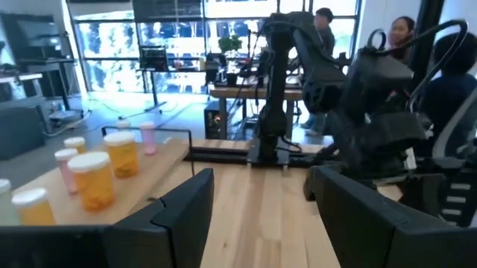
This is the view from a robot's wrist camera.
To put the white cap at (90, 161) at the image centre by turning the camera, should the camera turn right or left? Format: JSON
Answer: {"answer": "left"}
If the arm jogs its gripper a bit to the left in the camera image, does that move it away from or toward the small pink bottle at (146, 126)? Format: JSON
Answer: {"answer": "toward"}
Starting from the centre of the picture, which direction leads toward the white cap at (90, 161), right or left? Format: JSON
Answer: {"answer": "left"}
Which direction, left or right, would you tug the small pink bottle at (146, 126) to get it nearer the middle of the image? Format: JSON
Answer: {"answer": "right"}
